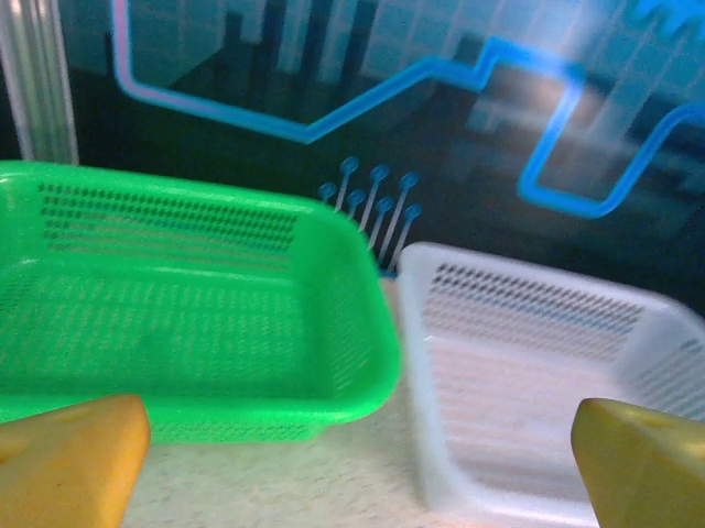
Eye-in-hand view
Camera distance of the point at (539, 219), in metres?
about 0.542 metres
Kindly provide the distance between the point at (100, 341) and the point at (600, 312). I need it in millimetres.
about 514 millimetres
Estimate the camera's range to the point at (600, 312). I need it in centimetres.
about 48.3 centimetres
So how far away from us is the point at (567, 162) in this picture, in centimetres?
about 49.8 centimetres
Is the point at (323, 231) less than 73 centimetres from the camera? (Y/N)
Y
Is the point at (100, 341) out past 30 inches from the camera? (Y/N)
N
